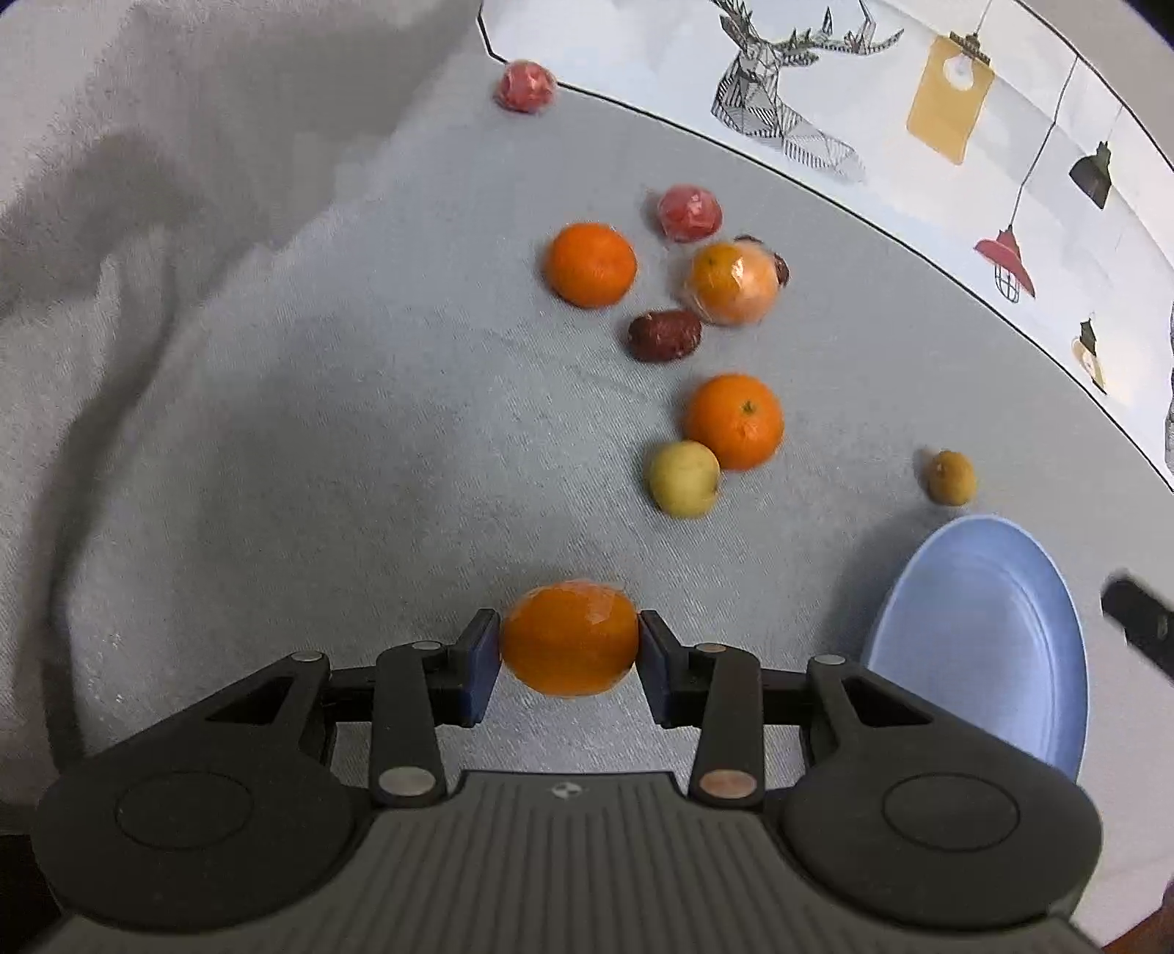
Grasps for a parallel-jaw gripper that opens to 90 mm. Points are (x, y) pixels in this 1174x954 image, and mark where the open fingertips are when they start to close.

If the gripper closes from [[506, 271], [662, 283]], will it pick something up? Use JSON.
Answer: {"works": true}

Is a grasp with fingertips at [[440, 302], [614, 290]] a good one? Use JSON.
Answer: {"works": false, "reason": "finger_hits_object"}

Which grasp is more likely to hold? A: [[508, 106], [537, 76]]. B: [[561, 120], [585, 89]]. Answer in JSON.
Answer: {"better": "A", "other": "misses"}

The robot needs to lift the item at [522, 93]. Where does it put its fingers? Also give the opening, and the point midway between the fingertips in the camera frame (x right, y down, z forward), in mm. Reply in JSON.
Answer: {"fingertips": [[490, 97], [560, 82]], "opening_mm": 50, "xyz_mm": [-26, -236, 257]}

